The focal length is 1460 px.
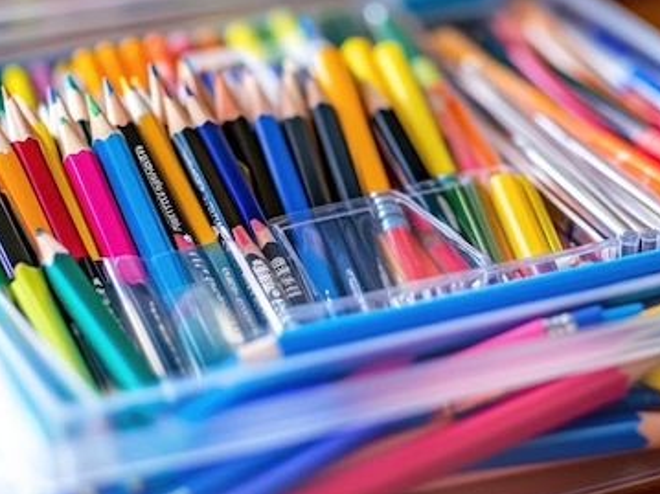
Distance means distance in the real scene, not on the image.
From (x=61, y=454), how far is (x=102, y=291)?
0.10 meters

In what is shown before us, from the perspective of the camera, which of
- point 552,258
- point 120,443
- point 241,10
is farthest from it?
point 241,10

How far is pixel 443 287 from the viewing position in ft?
1.85

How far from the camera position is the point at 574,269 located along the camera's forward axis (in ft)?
1.82

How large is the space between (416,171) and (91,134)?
0.14m

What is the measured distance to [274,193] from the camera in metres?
0.63

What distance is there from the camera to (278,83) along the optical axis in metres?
0.70

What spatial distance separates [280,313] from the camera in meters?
0.55

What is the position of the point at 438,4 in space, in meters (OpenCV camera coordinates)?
(0.06, -0.14, 0.85)

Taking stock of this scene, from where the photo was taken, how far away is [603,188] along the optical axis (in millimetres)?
640

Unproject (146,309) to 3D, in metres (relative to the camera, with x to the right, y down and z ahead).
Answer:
(-0.07, 0.02, 0.55)

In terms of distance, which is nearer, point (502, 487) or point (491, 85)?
point (502, 487)

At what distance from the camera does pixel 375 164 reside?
2.13 ft

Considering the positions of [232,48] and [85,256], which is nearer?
[85,256]

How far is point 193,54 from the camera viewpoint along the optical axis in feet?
2.49

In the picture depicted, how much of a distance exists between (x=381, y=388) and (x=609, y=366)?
90 millimetres

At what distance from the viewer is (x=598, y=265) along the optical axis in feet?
1.82

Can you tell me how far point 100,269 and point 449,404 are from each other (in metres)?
0.15

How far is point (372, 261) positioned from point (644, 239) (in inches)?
4.4

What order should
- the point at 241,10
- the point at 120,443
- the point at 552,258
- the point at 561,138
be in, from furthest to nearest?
1. the point at 241,10
2. the point at 561,138
3. the point at 552,258
4. the point at 120,443

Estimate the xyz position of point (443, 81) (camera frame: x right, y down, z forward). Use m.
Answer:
(0.06, -0.08, 0.74)

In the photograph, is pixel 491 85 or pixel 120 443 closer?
pixel 120 443

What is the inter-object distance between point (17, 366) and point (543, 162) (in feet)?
0.91
